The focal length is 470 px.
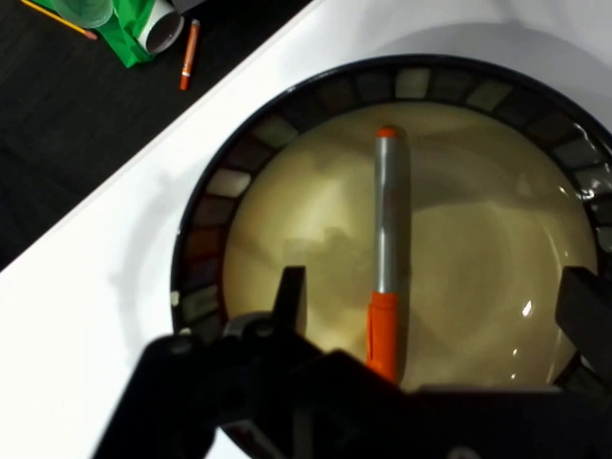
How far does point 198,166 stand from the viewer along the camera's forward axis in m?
0.237

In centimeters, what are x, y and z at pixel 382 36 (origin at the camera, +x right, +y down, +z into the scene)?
(3.6, -9.0, 21.5)

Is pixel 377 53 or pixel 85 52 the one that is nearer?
pixel 377 53

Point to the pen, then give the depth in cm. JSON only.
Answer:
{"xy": [386, 216], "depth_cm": 22.0}

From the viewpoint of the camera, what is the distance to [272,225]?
21.9 centimetres

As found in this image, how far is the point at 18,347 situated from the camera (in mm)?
277

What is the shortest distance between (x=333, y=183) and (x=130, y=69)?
0.785 meters

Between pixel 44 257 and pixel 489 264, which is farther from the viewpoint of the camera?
pixel 44 257

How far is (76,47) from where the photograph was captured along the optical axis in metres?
0.887

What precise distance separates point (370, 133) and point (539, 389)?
139 mm

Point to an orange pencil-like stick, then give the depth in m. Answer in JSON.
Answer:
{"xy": [189, 53], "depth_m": 0.832}

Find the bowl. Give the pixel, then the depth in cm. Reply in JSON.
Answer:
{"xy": [479, 267], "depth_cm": 22.9}

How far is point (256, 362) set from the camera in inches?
4.26

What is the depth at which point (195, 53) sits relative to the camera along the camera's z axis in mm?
849

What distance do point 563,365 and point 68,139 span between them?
0.949 m

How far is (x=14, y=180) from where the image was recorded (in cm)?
97.0

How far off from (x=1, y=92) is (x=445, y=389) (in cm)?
106.5

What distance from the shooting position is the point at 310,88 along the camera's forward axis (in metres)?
0.163

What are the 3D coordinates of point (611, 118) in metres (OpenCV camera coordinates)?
(0.146, -0.053, 0.214)
